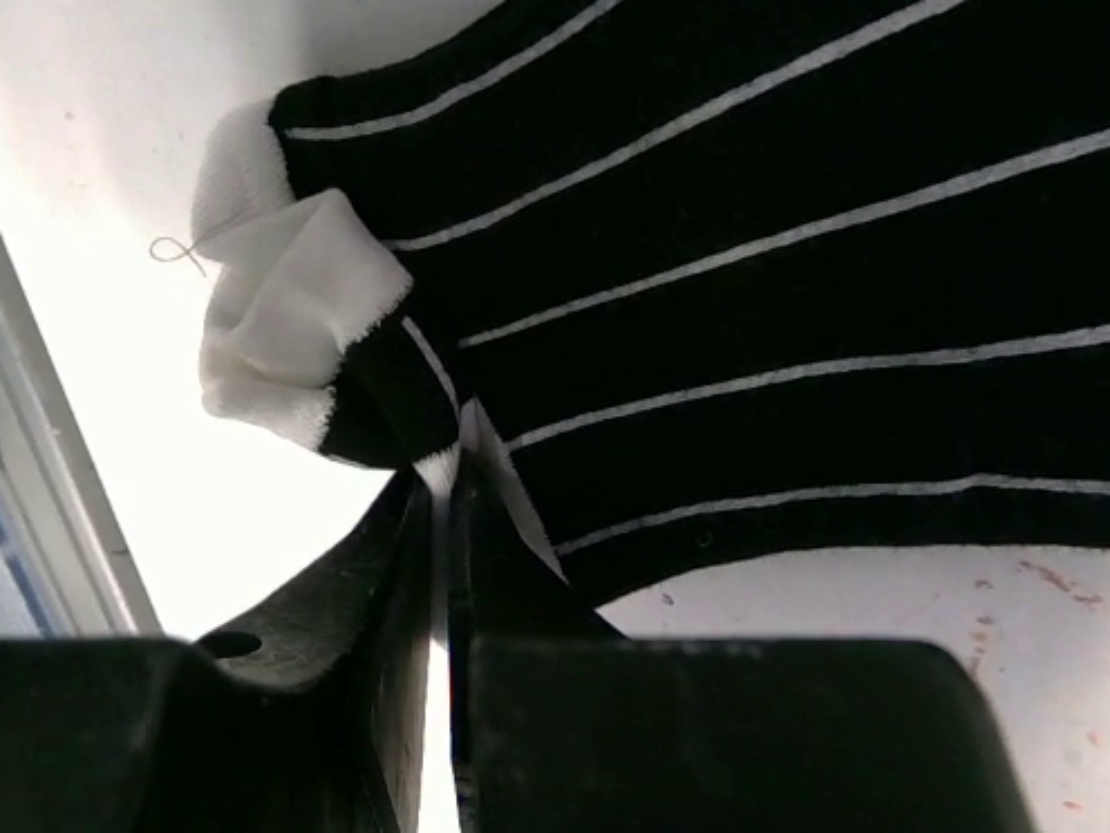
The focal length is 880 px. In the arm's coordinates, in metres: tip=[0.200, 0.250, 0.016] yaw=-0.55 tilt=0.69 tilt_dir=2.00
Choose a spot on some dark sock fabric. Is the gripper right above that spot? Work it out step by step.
Dark sock fabric: pixel (784, 236)
Going straight down, the gripper lands at: (462, 462)
Gap right in the image ≈ 0.048 m
Gap up in the image ≈ 0.052 m
Image right, in the arm's axes = (cos(yaw), sin(yaw)) = (cos(-0.55), sin(-0.55)) = (0.853, -0.523)
Image up, in the arm's axes = (-sin(yaw), cos(yaw)) = (0.523, 0.853)
Move = gap right · image right + gap up · image up = 0.048 · (0.853, -0.523) + 0.052 · (0.523, 0.853) = (0.068, 0.019) m
Target = tip + move = (0.200, 0.250) + (0.068, 0.019) = (0.268, 0.269) m
Length of the move = √(0.068² + 0.019²) = 0.071 m
Lined up (within 0.02 m)? 0.071 ≥ 0.02, so no
